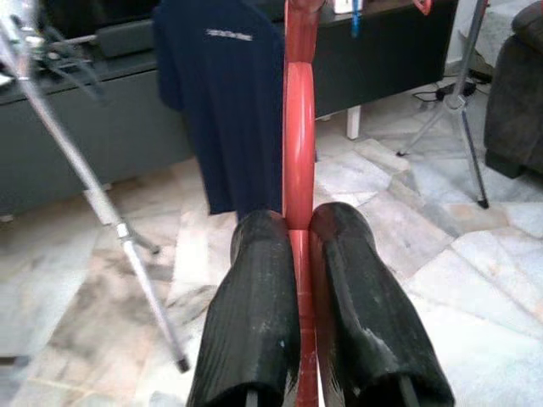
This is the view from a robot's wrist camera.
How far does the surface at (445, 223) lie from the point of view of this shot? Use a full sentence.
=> Along the camera's viewing axis, the surface at (445, 223) is 104.7cm out.
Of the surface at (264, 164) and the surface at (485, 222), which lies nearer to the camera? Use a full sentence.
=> Between the surface at (485, 222) and the surface at (264, 164), the nearer to the camera turns out to be the surface at (264, 164).
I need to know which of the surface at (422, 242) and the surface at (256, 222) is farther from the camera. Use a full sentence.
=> Ranking the surface at (422, 242) and the surface at (256, 222) by depth, the farther comes out as the surface at (422, 242).
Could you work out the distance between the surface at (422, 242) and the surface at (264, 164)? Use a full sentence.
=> As the crow flies, the surface at (422, 242) to the surface at (264, 164) is 56.2cm.
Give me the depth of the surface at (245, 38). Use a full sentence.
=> The camera depth at the surface at (245, 38) is 59.2cm.
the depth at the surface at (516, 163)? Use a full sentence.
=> The camera is separated from the surface at (516, 163) by 112.9cm.
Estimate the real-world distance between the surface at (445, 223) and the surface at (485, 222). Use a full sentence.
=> The surface at (445, 223) and the surface at (485, 222) are 11.6cm apart.
